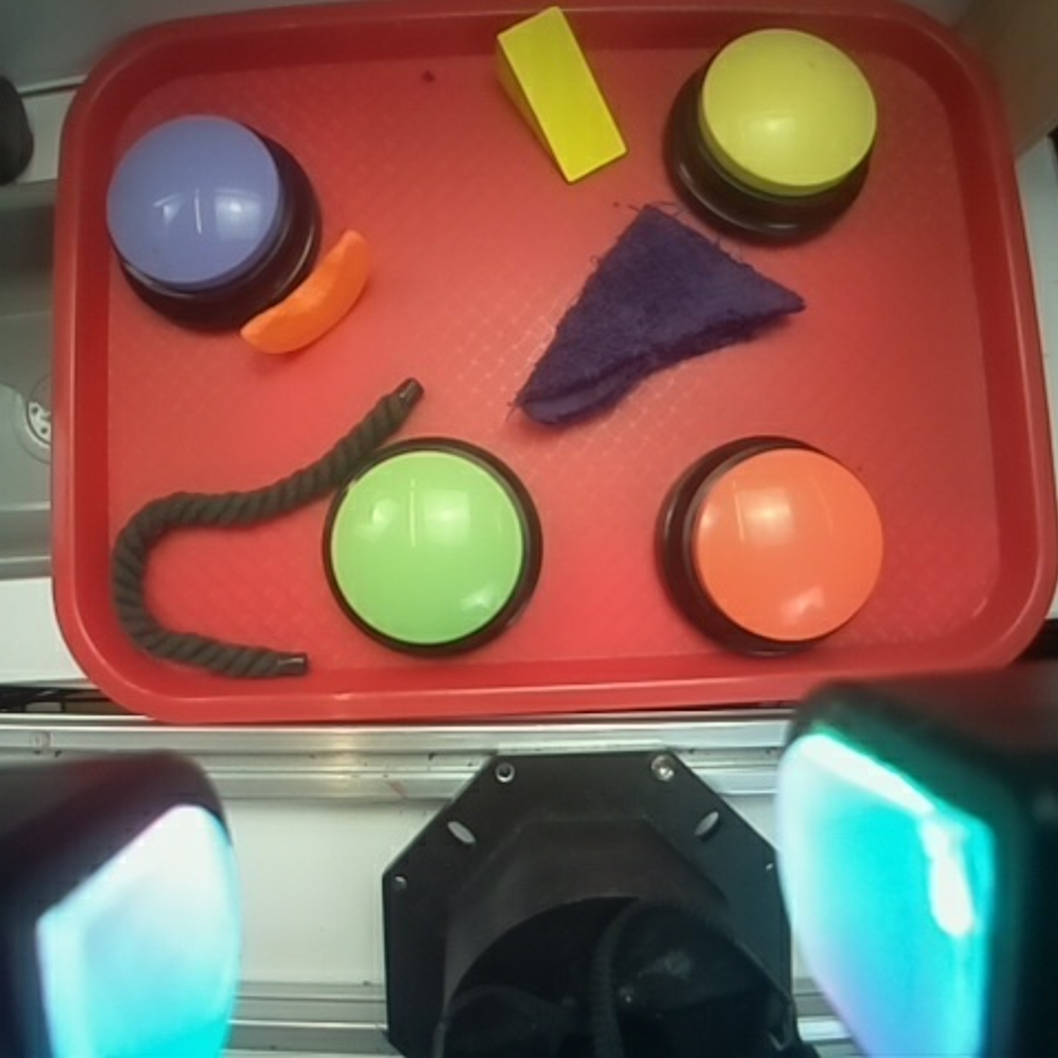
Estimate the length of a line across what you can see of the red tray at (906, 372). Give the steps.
True size ≈ 41.2 cm
Opposite edges: (57, 376), (1034, 330)
Size in the image = sqrt((1034 - 57)^2 + (376 - 330)^2) = 978 px
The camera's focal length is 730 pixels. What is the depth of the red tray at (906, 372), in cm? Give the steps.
Distance = focal length * true size / size in the image = 730 * 41.2 / 978 = 30.8 cm
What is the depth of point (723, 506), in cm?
27.0
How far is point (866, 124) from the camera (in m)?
0.28
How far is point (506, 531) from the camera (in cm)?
26.8
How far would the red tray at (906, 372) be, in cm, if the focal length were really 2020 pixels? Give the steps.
Distance = focal length * true size / size in the image = 2020 * 41.2 / 978 = 85.1 cm
